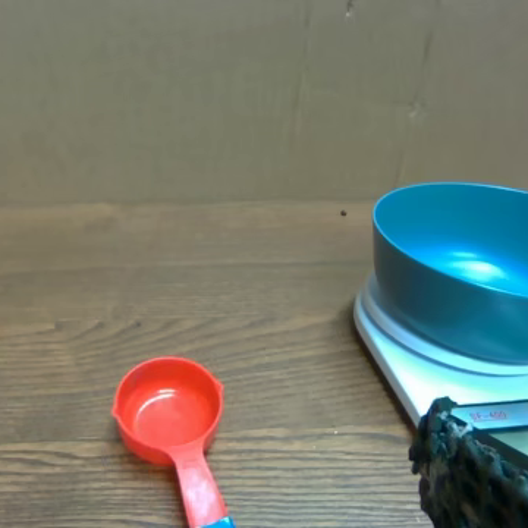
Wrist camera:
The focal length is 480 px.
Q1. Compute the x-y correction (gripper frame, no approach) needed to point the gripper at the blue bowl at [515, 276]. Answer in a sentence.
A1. Move the gripper 25.4 centimetres right and 10.1 centimetres down.

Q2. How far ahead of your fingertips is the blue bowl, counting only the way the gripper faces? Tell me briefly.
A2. Around 26.4 centimetres forward.

